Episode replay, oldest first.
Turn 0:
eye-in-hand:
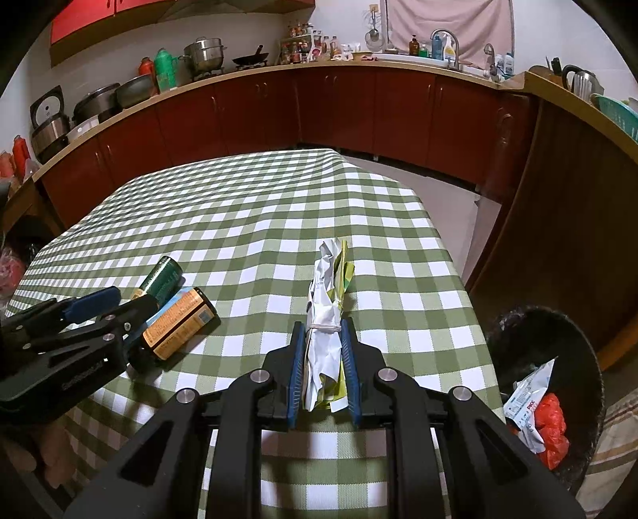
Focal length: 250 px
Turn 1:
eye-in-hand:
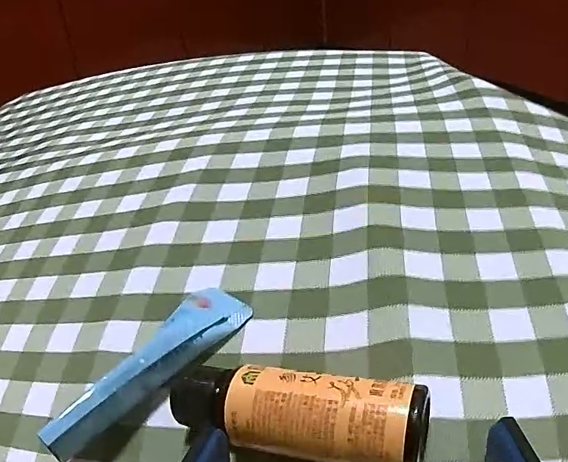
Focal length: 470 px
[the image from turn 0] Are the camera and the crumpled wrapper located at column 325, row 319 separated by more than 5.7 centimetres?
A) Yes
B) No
A
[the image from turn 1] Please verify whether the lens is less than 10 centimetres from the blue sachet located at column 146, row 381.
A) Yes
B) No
B
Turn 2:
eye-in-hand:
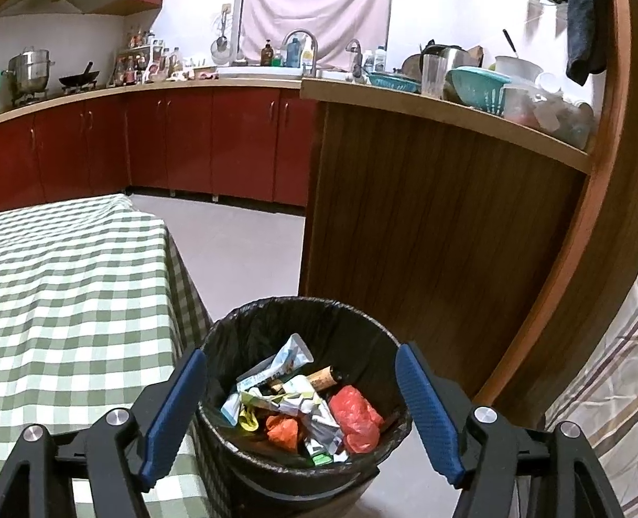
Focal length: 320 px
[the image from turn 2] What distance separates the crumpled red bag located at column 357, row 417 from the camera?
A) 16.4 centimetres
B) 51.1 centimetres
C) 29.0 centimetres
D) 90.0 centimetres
C
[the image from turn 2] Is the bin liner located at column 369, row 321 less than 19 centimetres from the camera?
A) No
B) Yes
A
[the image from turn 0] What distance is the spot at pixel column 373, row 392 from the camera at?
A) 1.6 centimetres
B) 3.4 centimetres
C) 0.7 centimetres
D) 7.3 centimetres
D
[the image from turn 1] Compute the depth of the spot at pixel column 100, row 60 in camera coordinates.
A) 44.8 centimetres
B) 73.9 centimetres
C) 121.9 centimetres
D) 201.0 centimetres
C
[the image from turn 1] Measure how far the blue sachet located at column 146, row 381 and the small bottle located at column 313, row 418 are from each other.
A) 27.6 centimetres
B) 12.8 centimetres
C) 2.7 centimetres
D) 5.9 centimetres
D
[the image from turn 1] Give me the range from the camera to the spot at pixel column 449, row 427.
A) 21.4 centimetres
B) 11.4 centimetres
B
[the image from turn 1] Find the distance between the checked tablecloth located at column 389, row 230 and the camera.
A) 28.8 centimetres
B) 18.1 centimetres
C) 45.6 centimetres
B
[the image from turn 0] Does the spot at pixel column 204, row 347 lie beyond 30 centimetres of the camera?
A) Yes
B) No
B
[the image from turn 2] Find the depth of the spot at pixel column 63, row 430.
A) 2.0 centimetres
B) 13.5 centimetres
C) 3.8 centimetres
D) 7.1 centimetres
B
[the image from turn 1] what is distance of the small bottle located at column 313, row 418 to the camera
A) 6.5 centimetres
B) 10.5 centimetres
B
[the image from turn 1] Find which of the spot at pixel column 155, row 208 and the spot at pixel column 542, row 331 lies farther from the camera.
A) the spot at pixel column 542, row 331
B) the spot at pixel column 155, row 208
B
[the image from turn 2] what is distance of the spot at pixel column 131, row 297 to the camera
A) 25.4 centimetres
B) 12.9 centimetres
A
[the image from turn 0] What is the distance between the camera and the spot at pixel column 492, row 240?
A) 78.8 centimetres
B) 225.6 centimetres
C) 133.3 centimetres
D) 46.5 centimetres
D
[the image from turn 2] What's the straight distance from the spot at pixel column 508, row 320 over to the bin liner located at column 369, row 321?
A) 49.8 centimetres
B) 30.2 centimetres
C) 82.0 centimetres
A
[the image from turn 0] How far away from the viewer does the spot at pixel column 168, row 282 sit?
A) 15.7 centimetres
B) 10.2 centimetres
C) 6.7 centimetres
A
